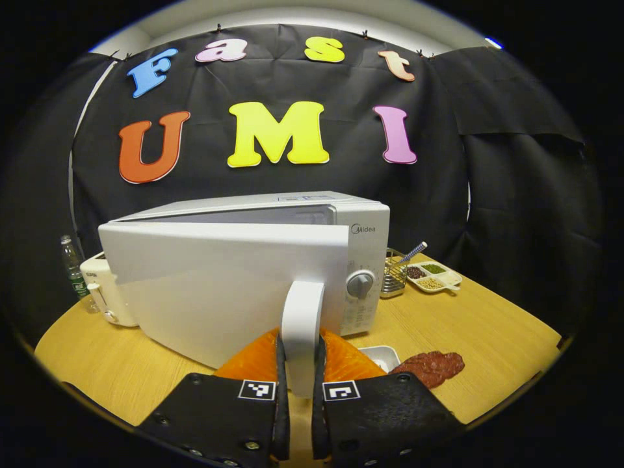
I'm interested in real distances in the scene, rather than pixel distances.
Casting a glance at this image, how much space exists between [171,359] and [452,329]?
485 millimetres

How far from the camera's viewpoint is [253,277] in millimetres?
125

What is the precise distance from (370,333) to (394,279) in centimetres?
15.7

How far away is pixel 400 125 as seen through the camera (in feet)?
2.286

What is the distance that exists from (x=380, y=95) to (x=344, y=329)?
37.23 inches

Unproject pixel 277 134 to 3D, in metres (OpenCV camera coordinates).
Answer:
(-0.112, -0.381, 0.622)

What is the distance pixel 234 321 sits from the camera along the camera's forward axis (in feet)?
0.455

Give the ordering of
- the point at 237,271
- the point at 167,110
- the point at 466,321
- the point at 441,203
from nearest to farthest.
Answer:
the point at 237,271 < the point at 466,321 < the point at 167,110 < the point at 441,203

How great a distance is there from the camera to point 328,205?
23.6cm

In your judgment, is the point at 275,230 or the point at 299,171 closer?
the point at 275,230

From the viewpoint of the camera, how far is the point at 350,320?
0.926 feet

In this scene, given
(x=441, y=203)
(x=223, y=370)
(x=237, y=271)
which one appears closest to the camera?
(x=223, y=370)

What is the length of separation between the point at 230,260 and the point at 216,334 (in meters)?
0.090

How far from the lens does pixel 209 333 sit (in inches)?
5.92

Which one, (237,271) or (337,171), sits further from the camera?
(337,171)

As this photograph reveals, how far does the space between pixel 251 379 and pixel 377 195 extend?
0.767m

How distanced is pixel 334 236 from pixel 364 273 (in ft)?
0.502

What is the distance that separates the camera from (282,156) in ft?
2.112

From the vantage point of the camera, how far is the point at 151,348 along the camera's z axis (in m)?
0.220

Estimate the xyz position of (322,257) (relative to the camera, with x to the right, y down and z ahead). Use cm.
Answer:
(0.6, 1.6, 12.0)

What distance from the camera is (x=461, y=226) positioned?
0.784 meters

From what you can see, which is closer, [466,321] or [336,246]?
[336,246]

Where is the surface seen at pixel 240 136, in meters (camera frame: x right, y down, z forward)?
(-0.235, -0.369, 0.592)
